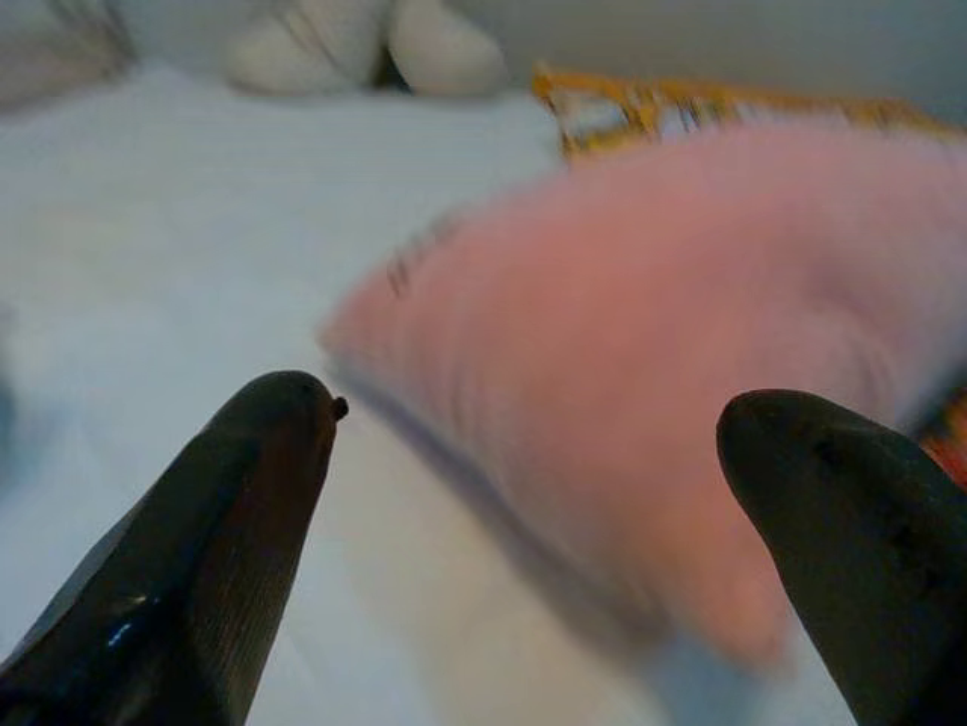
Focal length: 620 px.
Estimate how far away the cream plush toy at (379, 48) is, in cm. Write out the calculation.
Real size: about 43.9 cm
Edge pixels: (228, 48), (499, 48)
Apparent size = 499 - 228 = 271 px
Distance from the camera = focal length * real size / apparent size = 620 * 43.9 / 271 = 100.4 cm
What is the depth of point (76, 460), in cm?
29.8
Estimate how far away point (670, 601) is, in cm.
18.0
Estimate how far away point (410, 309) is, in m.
0.286
